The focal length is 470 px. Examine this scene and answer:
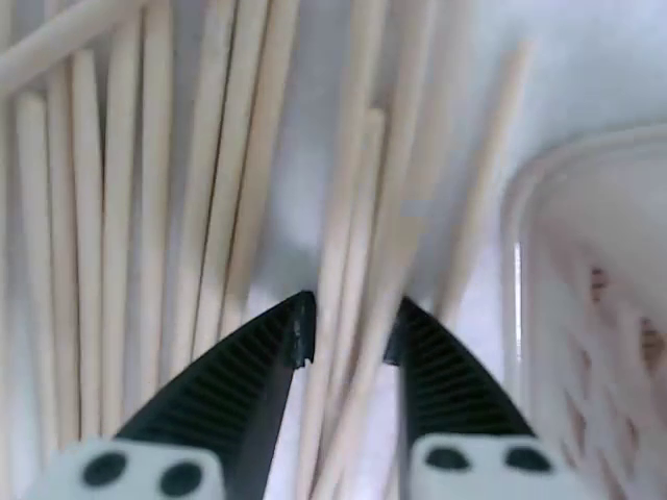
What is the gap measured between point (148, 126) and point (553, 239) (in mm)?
103

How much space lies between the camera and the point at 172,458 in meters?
0.076

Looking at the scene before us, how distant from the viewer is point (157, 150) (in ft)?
0.367

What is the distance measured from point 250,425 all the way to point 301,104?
0.070m

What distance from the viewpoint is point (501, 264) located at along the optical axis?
0.415 feet

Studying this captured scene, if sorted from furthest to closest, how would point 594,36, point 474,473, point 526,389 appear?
1. point 526,389
2. point 594,36
3. point 474,473

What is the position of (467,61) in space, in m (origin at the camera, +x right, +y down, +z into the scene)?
(0.031, -0.040, 0.105)

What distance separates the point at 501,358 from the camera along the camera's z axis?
142 mm

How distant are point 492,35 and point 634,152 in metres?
0.044

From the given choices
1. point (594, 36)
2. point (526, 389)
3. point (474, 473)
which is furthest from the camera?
point (526, 389)

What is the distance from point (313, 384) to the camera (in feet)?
0.449

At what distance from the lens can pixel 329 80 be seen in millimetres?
107

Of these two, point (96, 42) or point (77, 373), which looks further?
point (77, 373)

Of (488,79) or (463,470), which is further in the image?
(488,79)

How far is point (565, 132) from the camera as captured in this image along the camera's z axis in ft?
0.371

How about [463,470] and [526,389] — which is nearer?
[463,470]

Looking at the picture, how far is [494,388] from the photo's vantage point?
0.309ft

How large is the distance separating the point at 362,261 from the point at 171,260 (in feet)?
0.172

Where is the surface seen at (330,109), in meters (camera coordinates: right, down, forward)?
(0.001, -0.031, 0.110)

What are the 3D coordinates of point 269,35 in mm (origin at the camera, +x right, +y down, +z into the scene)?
(-13, -45, 104)

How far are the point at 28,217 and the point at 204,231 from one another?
0.044 m

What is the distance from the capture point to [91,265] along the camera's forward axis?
12.8 cm

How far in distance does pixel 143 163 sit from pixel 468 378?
0.088 m
